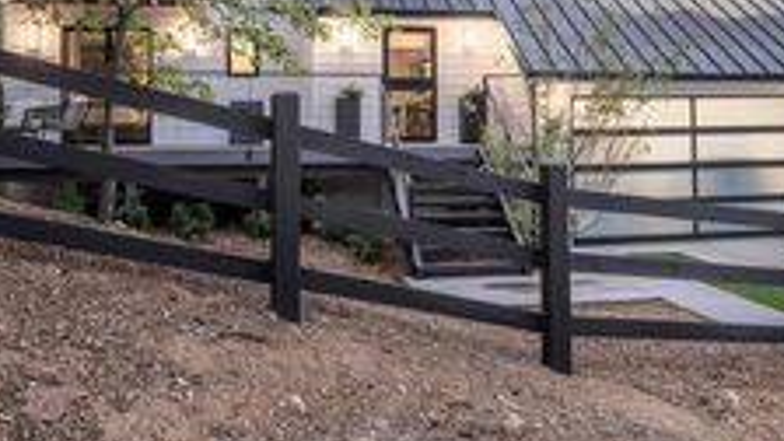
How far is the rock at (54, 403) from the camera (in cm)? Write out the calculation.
Opposite edges: (24, 396), (80, 396)
True size ≈ 22.0 cm
Size in pixels = 80 − 24 = 56 px
Focal length ≈ 960 px
Depth = focal length × true size ÷ size in pixels = 960 × 22.0 ÷ 56 = 377.1 cm
